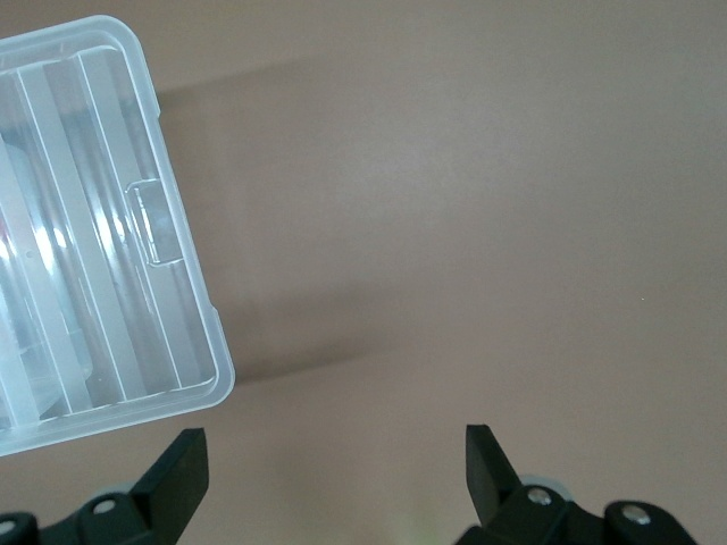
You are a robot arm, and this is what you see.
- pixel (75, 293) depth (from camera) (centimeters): 62
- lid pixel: (102, 262)
